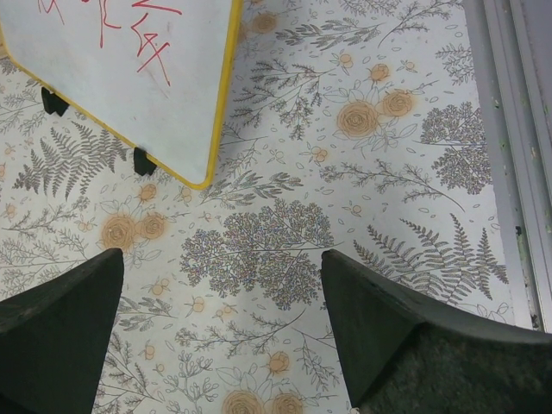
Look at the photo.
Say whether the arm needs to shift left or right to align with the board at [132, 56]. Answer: left
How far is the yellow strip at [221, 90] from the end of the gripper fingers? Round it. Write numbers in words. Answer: seventeen centimetres
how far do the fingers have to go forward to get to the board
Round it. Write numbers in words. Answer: twenty-three centimetres
